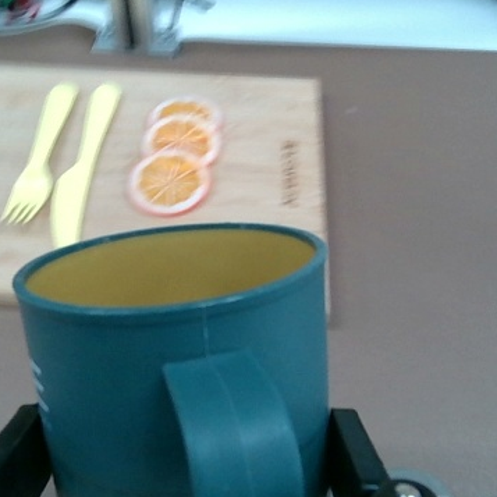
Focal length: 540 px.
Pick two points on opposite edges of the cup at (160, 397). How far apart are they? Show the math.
Actual size ≈ 6.9 cm
Edge pixels: (40, 400), (328, 395)
Apparent size = √((328 − 40)² + (400 − 395)²) = 288 px
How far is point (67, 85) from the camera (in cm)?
45.4
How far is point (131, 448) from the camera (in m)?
0.11
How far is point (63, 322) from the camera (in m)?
0.11
